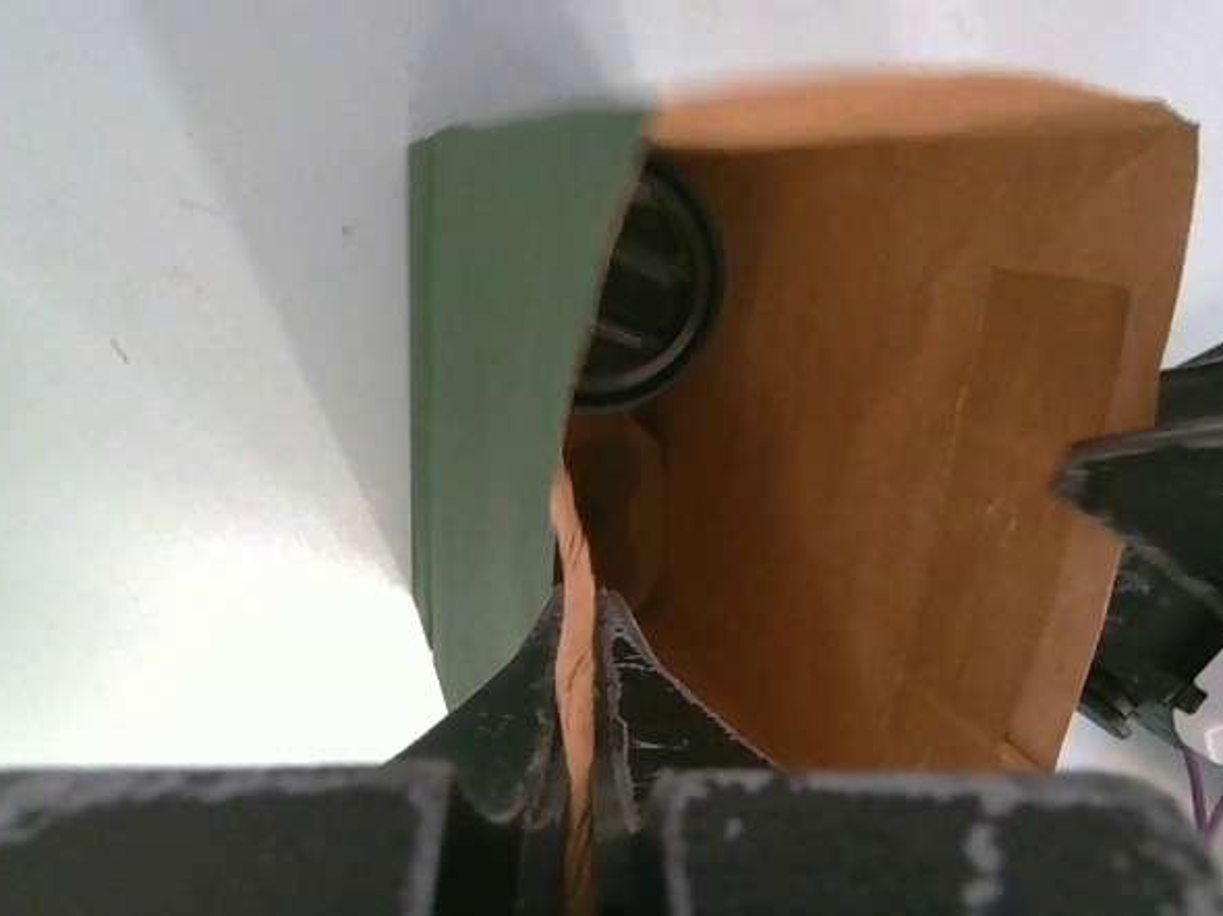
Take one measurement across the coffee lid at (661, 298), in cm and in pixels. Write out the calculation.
Real size ≈ 7.0 cm
Edges: (633, 404), (690, 189)
Apparent size = √((690 - 633)² + (404 - 189)²) = 222 px
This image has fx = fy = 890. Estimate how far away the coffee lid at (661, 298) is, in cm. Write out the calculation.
Depth = focal length · real size / apparent size = 890 · 7.0 / 222 = 28.1 cm
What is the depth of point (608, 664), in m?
0.108
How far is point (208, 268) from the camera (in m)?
0.363
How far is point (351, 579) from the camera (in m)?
0.423
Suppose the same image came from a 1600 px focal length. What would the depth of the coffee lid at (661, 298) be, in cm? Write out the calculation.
Depth = focal length · real size / apparent size = 1600 · 7.0 / 222 = 50.5 cm
